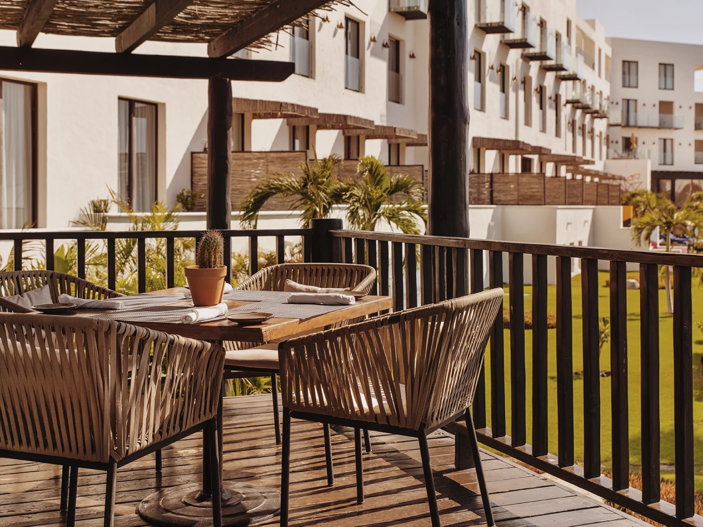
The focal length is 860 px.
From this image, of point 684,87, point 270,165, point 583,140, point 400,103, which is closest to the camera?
point 270,165

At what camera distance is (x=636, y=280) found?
31723 millimetres

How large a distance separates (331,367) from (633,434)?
15.3 metres

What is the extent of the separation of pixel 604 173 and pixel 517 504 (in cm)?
4334

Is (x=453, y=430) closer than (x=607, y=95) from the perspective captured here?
Yes

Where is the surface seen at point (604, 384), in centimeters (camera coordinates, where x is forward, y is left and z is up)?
(2231, -657, -315)

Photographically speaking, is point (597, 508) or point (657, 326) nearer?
point (657, 326)

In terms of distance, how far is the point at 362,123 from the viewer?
18.5 m

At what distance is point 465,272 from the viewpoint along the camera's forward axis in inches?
153

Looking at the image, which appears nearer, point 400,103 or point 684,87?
point 400,103

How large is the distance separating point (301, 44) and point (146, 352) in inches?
648

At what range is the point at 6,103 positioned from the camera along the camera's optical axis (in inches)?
485

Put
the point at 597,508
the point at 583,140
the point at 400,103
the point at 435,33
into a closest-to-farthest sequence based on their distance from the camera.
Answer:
the point at 597,508
the point at 435,33
the point at 400,103
the point at 583,140

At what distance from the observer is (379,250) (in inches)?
186

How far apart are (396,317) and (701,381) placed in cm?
2077

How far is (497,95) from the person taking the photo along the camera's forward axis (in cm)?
2880

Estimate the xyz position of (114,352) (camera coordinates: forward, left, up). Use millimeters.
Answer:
(2400, 665, -251)

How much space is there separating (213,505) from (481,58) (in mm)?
26569

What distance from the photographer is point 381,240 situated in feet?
15.1

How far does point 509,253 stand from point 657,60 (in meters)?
54.8

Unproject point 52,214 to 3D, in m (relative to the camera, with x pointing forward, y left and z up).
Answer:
(12.74, 4.46, 0.73)

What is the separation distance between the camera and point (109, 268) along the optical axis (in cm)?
485

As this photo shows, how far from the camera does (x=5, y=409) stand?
2.55 m
